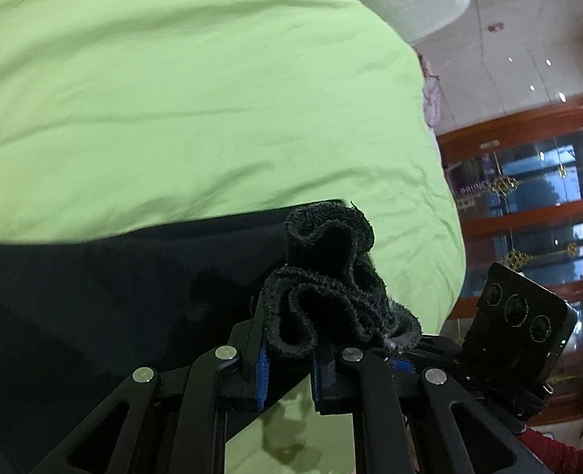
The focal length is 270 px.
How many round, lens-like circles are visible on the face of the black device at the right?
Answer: Three circles.
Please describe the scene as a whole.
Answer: A light green sheet covers most of the view, and a dark cloth is spread across it with one part bunched up at a black gripper. A black device with round, lens-like circles is at the right. Beyond the sheet are a pale patterned surface and brown wooden furniture with dark, glossy panels and gold-coloured ornaments.
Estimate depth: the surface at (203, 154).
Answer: 17.4 centimeters
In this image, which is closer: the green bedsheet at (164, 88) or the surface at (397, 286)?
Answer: the green bedsheet at (164, 88)
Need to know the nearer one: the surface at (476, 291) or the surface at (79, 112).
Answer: the surface at (79, 112)
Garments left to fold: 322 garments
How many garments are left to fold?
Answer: There are 322 garments left to fold.
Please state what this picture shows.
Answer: A black gripper is positioned at a bunched-up part of a dark cloth that lies on a light green sheet.
